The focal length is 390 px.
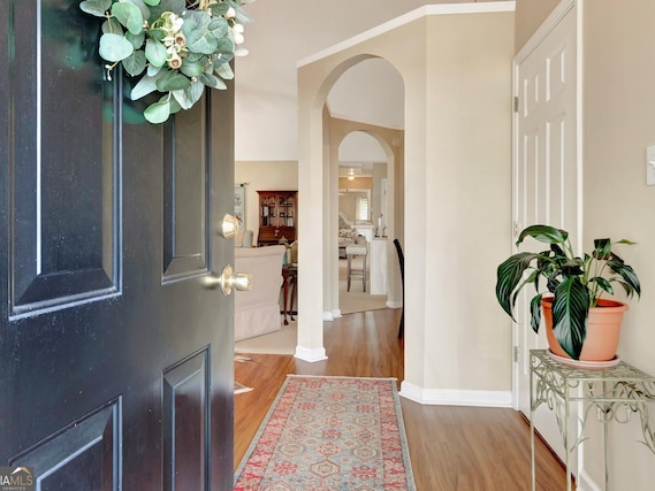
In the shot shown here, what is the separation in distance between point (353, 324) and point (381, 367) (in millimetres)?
1478

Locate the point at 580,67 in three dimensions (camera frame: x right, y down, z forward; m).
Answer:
(1.10, -0.77, 1.69)

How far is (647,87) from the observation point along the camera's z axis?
128 centimetres

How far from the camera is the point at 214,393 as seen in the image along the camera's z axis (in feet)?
3.15

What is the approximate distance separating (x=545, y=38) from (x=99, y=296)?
2366 millimetres

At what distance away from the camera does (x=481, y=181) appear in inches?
99.7

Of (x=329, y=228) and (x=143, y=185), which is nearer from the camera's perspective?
(x=143, y=185)

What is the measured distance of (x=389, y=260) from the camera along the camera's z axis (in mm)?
5711

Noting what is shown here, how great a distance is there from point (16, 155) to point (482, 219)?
8.22 feet

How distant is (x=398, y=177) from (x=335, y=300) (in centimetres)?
192

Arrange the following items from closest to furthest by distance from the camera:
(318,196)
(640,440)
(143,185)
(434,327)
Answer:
(143,185) < (640,440) < (434,327) < (318,196)

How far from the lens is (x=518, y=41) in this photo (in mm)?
2401

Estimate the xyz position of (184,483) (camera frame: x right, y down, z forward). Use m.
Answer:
(-0.29, 0.48, 0.80)

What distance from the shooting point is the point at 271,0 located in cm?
331

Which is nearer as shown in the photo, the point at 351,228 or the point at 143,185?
the point at 143,185

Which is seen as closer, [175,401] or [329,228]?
[175,401]

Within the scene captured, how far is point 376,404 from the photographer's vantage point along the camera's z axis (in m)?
2.52

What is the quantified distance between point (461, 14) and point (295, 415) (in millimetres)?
2734

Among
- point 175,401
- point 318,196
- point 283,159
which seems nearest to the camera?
point 175,401

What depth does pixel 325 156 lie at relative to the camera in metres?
4.51

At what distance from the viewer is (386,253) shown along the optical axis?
245 inches

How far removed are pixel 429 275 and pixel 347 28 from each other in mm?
2602

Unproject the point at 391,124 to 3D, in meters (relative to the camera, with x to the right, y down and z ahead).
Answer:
(0.89, -1.66, 5.38)
